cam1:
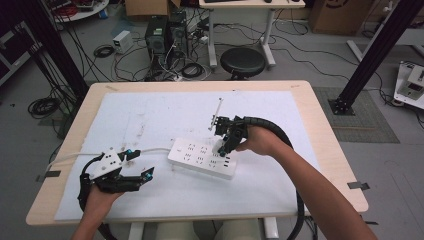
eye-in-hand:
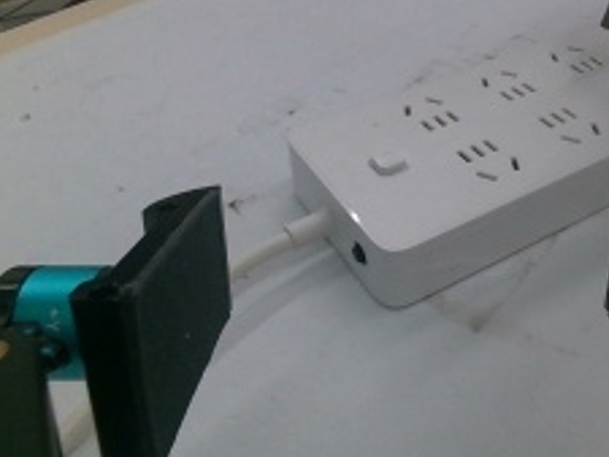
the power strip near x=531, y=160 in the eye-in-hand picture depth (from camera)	8.5 inches.
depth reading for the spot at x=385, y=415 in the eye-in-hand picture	7.2 inches.
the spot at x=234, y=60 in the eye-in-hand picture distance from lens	14.4 inches.
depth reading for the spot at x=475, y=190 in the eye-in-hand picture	8.2 inches.
